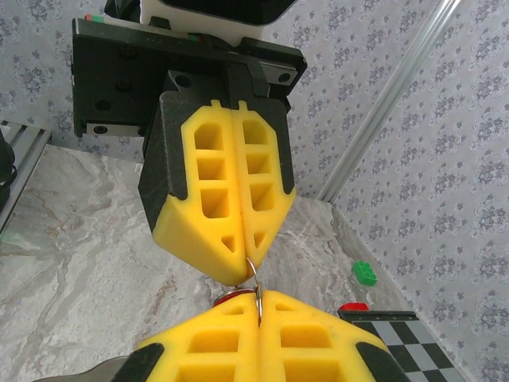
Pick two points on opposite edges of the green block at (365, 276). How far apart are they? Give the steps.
True span ≈ 5.4 cm
Endpoints: (357, 261), (371, 285)
Span in the image = √((371 − 357)² + (285 − 261)²) = 28 px
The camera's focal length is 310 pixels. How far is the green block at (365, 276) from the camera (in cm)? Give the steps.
Depth = focal length × true span ÷ span in the image = 310 × 5.4 ÷ 28 = 59.8 cm
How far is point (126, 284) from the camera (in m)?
0.408
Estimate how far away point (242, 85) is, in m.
0.125
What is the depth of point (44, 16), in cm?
51.7
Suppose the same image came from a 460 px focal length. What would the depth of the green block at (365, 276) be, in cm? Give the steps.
Depth = focal length × true span ÷ span in the image = 460 × 5.4 ÷ 28 = 88.7 cm
